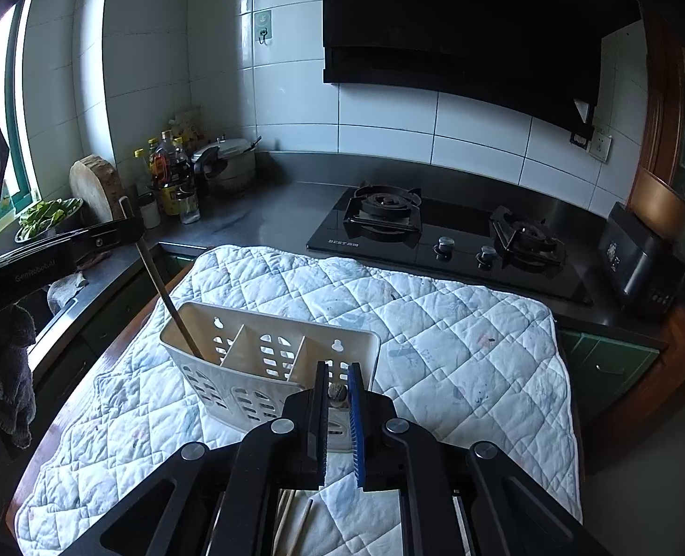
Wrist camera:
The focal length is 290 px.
Prompt: Which object has the greater depth, the white slotted utensil holder at column 222, row 383 or the quilted white cloth at column 452, row 355?
a: the quilted white cloth
b: the white slotted utensil holder
Response: a

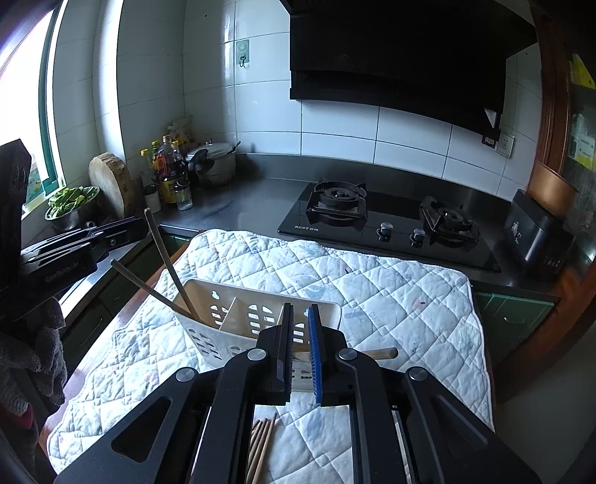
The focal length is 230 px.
Prompt: Which object has the greater depth, the quilted cloth at column 391, row 298 or the white slotted caddy at column 238, row 298?
a: the white slotted caddy
b: the quilted cloth
Response: b

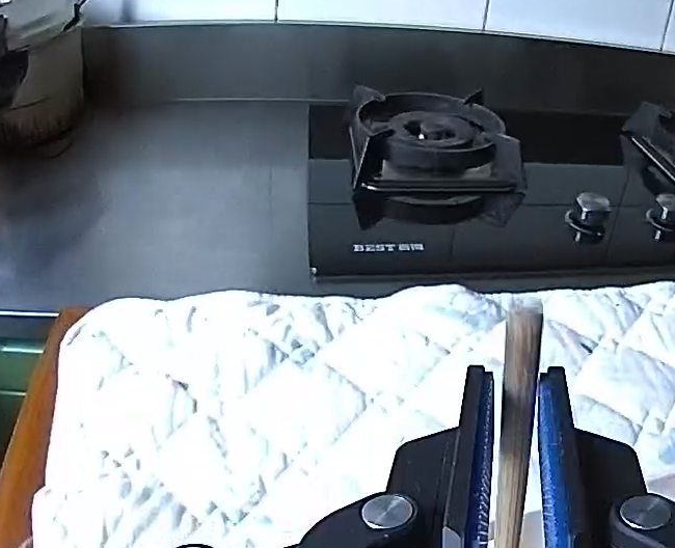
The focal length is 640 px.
Prompt: Which object has the greater depth, the spot at column 97, row 183 or the spot at column 668, row 20?
a: the spot at column 668, row 20
b: the spot at column 97, row 183
Response: a

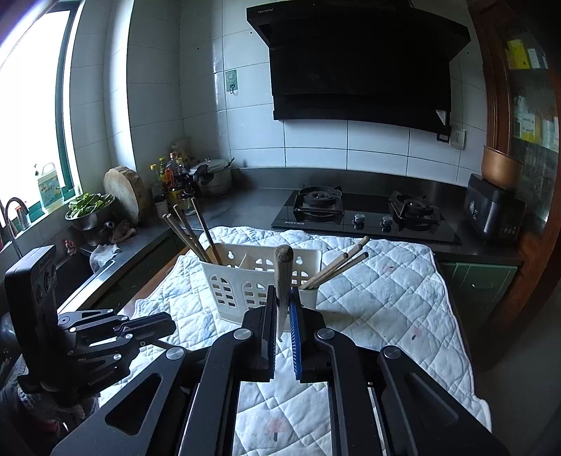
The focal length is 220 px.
Prompt: Which object has the greater depth, the spot at column 201, row 163 or the range hood at column 361, row 63?
a: the spot at column 201, row 163
b: the range hood at column 361, row 63
Response: a

